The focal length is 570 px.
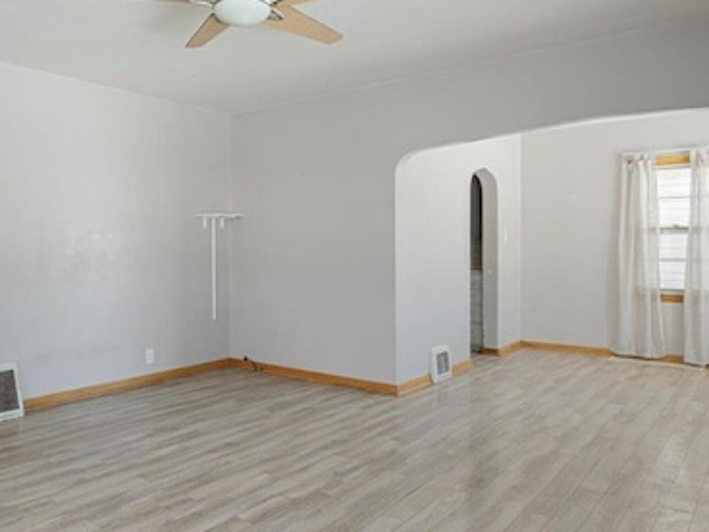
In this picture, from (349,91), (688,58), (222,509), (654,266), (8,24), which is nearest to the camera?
(222,509)

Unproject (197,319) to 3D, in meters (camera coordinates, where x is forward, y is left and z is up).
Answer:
(5.75, 1.66, -0.56)

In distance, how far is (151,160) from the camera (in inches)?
207

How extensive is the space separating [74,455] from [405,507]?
2033 mm

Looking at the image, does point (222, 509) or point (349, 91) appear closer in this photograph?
point (222, 509)

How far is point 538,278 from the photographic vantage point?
26.3ft

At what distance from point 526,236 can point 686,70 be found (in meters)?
4.22

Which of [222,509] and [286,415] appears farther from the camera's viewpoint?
[286,415]

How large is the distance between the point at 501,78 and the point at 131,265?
3512 mm

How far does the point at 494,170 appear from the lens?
7365 mm

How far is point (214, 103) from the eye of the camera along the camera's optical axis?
5598 mm

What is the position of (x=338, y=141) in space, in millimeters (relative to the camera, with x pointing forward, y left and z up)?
(5460, 188, 1177)

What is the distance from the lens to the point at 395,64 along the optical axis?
4.64 m

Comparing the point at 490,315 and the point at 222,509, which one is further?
the point at 490,315

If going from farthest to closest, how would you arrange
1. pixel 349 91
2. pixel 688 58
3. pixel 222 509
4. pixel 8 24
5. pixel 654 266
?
pixel 654 266, pixel 349 91, pixel 688 58, pixel 8 24, pixel 222 509

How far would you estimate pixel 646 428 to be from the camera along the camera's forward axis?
4.49 meters

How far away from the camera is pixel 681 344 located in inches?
281

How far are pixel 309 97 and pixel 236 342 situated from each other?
268 centimetres

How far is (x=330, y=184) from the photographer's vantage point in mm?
5526

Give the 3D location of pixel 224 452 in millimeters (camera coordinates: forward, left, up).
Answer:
(3511, 839, -1190)

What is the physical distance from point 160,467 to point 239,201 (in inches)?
138

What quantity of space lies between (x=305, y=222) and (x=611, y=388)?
129 inches

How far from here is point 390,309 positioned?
5183 mm
